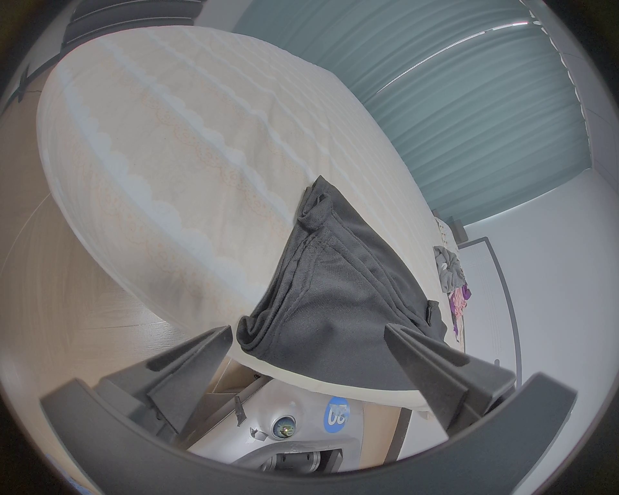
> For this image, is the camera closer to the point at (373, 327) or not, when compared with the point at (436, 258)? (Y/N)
Y
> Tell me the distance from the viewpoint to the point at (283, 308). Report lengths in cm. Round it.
I'd say 11 cm.
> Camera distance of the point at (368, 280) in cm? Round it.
That's 17 cm.
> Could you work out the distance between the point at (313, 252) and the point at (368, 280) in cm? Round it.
My estimate is 8 cm.
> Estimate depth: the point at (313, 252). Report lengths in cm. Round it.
Maybe 14 cm.
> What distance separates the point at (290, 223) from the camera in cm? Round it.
About 15 cm.
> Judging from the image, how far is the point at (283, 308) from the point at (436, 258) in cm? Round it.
Best guess: 79 cm.
